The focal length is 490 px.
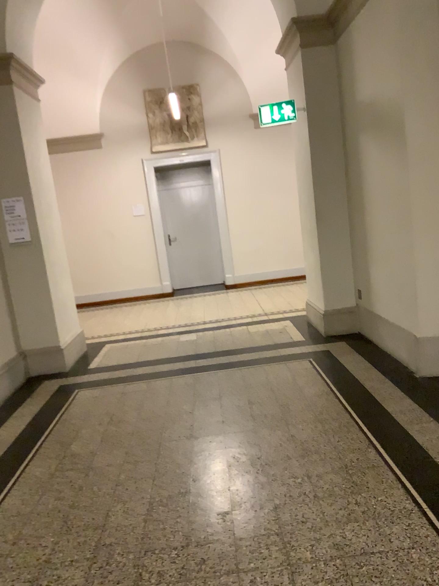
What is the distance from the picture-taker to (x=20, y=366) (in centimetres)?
460

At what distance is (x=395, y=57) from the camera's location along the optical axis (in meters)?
3.35

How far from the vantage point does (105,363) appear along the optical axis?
15.6 feet

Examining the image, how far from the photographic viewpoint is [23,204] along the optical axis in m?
4.71

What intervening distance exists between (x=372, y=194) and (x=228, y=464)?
8.27 feet

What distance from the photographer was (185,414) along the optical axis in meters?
3.37

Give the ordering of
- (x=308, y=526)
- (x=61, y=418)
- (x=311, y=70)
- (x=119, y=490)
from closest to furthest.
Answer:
(x=308, y=526), (x=119, y=490), (x=61, y=418), (x=311, y=70)

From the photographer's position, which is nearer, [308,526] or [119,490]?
[308,526]

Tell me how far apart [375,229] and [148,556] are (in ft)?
10.0

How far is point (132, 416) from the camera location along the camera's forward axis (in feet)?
11.3

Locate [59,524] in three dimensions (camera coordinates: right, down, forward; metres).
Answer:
(-0.75, 1.12, 2.29)

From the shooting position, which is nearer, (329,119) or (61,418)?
(61,418)

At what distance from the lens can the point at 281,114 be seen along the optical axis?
15.8 ft

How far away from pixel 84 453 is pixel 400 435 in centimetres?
185

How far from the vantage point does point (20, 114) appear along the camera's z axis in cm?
463

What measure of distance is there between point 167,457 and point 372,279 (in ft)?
8.04

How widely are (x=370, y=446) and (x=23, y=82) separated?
14.5 ft

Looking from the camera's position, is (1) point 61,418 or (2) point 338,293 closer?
(1) point 61,418

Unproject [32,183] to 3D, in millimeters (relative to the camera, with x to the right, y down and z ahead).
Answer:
(-1821, -1009, 4758)

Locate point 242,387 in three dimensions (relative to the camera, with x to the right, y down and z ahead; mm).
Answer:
(184, 770, 3746)

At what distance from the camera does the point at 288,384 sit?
3.67m

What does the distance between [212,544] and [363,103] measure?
11.1 feet

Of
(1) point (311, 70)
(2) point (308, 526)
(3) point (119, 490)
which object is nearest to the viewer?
(2) point (308, 526)
